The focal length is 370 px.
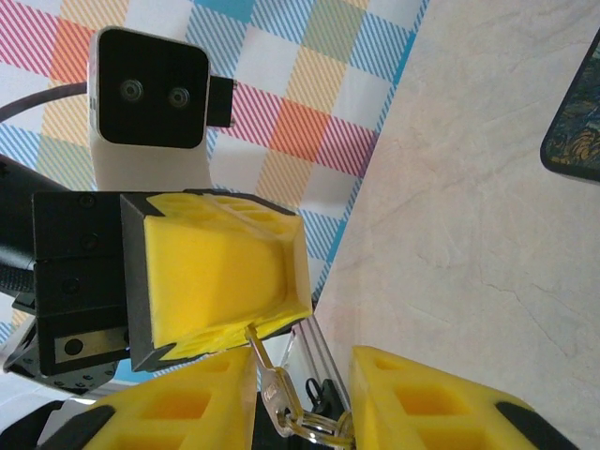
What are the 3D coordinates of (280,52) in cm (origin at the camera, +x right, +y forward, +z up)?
(-2.4, 60.2, 28.5)

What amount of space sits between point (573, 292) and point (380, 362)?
23.0 centimetres

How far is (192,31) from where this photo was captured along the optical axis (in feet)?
1.87

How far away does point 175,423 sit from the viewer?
0.193 feet

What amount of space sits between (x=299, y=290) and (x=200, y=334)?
1.06 inches

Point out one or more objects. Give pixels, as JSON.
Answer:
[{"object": "small thin grey metal key", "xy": [275, 398]}]

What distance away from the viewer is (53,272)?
12.8 centimetres

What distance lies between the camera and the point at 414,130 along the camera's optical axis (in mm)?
496

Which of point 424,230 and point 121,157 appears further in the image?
point 424,230

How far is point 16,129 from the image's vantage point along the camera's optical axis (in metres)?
0.57

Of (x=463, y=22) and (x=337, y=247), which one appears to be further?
(x=337, y=247)

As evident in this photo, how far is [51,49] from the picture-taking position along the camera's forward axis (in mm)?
542

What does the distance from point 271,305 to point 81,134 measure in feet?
2.04

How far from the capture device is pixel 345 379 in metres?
0.50

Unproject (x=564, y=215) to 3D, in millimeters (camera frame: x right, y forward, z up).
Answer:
(192, 260, 8)

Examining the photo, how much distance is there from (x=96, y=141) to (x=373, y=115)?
0.58 m

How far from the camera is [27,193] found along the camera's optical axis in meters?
0.19

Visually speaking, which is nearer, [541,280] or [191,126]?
[191,126]
